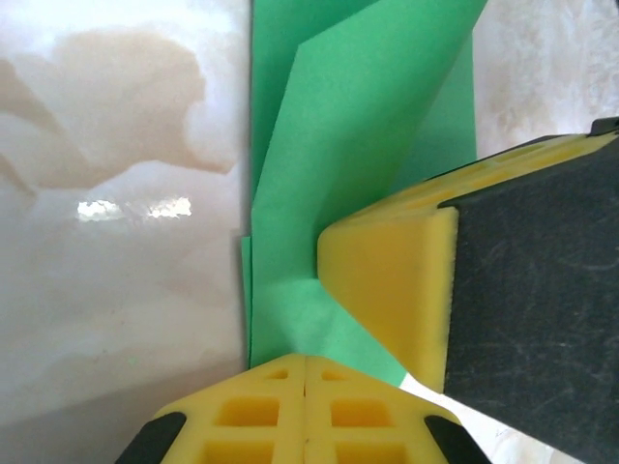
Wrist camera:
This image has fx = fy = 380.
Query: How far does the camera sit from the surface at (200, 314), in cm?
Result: About 8 centimeters
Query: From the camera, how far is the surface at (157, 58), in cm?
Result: About 7 centimeters
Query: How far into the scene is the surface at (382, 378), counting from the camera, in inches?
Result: About 5 inches
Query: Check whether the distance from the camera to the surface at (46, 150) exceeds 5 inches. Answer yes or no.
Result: No
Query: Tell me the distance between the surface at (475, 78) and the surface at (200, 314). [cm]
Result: About 13 centimeters
